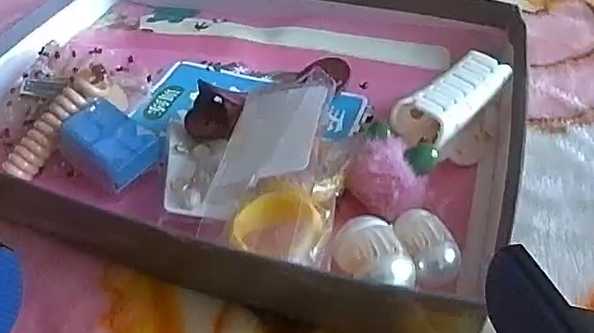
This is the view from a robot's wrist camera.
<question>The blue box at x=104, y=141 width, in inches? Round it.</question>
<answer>~2 in.</answer>
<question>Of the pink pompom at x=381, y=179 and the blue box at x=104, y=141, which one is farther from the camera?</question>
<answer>The blue box.</answer>
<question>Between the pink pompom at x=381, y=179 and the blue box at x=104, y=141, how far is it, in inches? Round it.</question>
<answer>~5 in.</answer>
